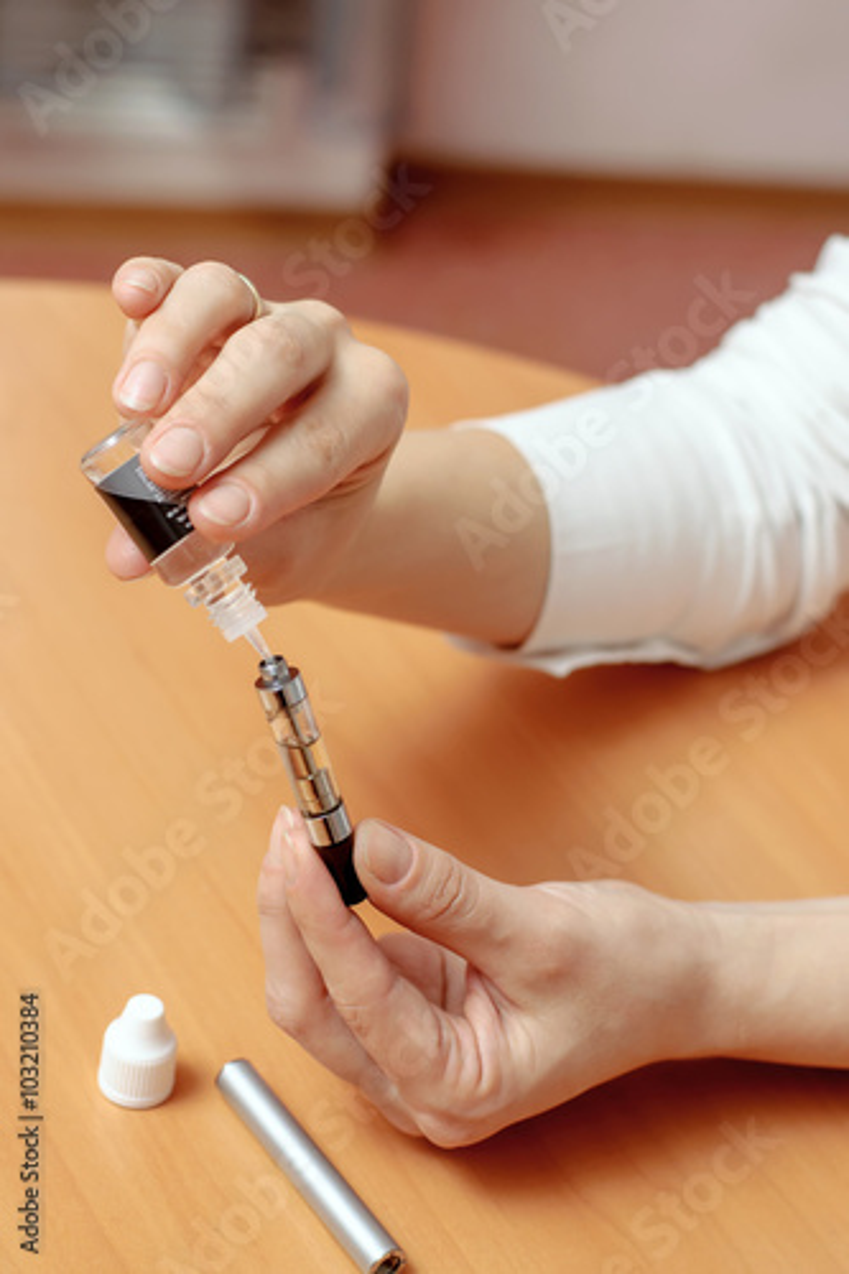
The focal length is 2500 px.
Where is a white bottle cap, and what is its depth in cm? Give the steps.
Location: (138, 1056)
Edges: (133, 1107), (146, 997)
Span in the image = √((146 - 133)² + (1107 - 997)²) = 111 px
Physical span ≈ 2.9 cm
Depth = focal length · physical span / span in the image = 2500 · 2.9 / 111 = 65.3 cm
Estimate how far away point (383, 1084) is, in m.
0.659
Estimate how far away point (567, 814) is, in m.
0.757
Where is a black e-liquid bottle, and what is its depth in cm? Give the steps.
Location: (174, 536)
Edges: (98, 444), (268, 656)
Span in the image = √((268 - 98)² + (656 - 444)²) = 272 px
Physical span ≈ 6.8 cm
Depth = focal length · physical span / span in the image = 2500 · 6.8 / 272 = 62.5 cm
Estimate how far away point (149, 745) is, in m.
0.757
